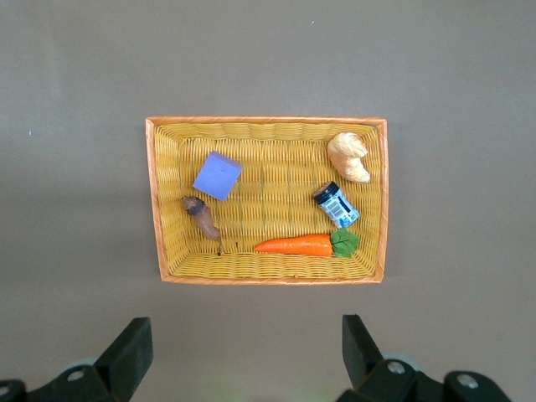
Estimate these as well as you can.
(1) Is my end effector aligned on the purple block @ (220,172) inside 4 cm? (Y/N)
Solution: N.
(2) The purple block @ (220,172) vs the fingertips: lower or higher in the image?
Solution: Higher.
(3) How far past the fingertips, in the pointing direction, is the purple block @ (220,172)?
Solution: 0.382 m.
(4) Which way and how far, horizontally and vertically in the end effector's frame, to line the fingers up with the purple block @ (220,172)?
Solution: Left 0.067 m, up 0.066 m.
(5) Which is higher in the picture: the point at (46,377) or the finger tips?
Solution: The finger tips.
